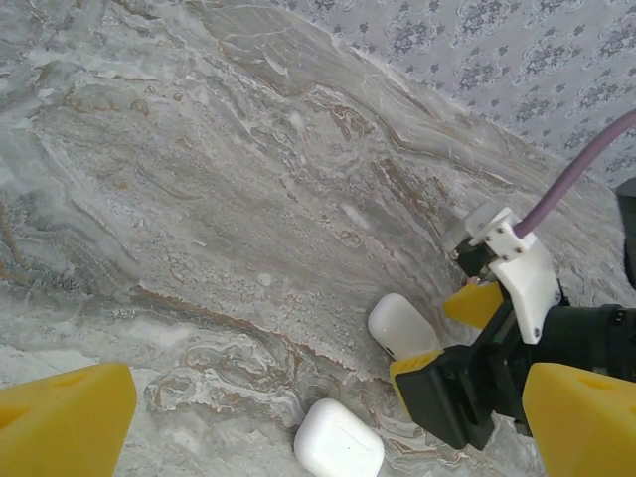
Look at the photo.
[request] Find the distance between the point at column 331, row 359 and the camera. Report lengths in centimeters. Just the number.
[reply] 29
[request] Q: distance between the point at column 440, row 20 and the point at column 136, row 228? Report lengths in centimeters. Just the number.
[reply] 45
[request] Can you measure the point at column 268, row 163 to the point at column 258, row 402? Report lengths in centimeters. Just the number.
[reply] 19
